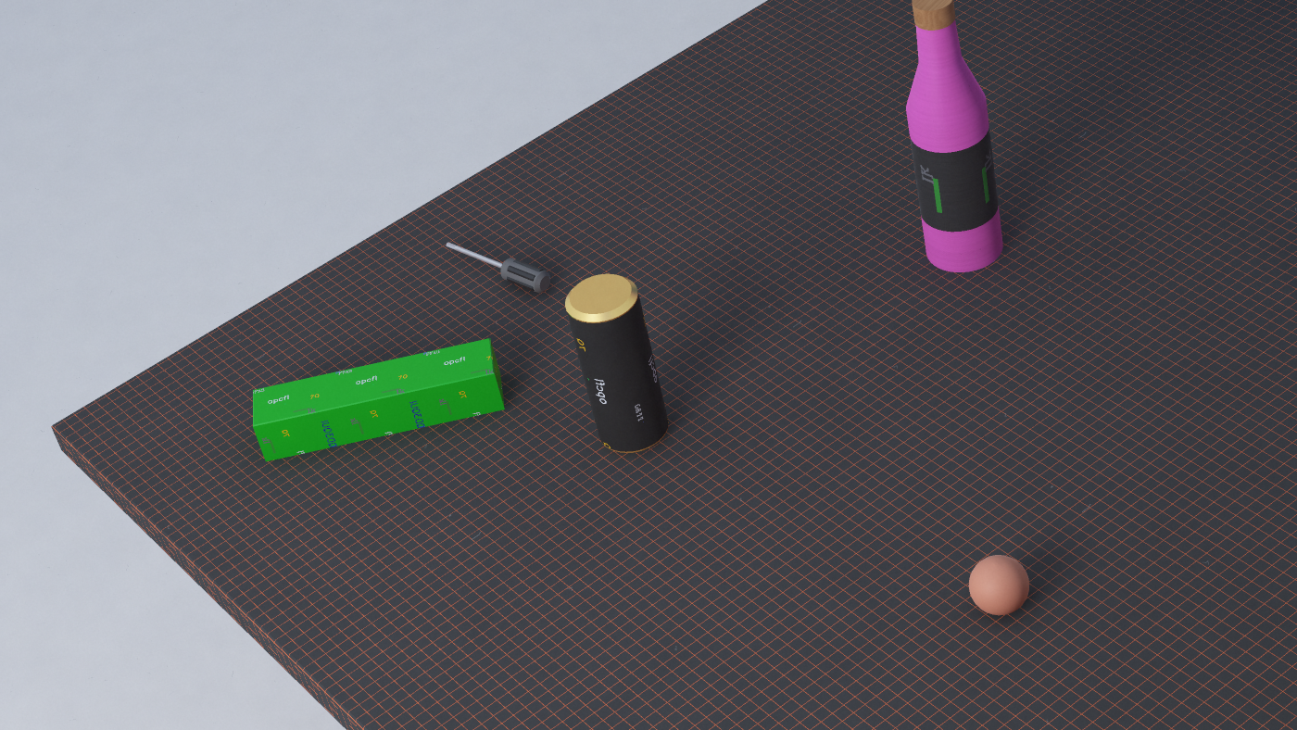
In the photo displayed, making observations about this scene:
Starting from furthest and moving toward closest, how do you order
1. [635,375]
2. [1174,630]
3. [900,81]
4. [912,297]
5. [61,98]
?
[61,98] > [900,81] > [912,297] > [635,375] > [1174,630]

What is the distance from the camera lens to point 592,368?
1853mm

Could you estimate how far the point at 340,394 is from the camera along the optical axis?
1.959m

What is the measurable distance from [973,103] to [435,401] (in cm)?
46.1

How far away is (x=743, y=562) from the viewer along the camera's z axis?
70.73 inches

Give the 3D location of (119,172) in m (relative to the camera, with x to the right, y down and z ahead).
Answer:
(-0.725, -0.264, 3.540)

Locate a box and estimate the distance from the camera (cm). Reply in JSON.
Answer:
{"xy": [377, 399], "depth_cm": 194.8}

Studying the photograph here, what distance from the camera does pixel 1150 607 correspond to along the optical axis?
1.696 metres

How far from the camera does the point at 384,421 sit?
6.437 feet

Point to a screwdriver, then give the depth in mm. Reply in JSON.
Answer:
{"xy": [515, 270], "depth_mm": 2071}

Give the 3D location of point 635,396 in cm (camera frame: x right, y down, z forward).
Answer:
(-0.9, 2.2, 186.8)

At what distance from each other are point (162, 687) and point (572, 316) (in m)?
1.105

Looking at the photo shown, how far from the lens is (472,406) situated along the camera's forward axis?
6.439 ft

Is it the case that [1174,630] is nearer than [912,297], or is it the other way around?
[1174,630]

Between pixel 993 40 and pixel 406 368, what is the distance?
0.618m

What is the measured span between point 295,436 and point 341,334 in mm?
143

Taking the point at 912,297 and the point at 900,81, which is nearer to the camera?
the point at 912,297

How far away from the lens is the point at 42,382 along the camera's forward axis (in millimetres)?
3209

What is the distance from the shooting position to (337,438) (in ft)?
6.452
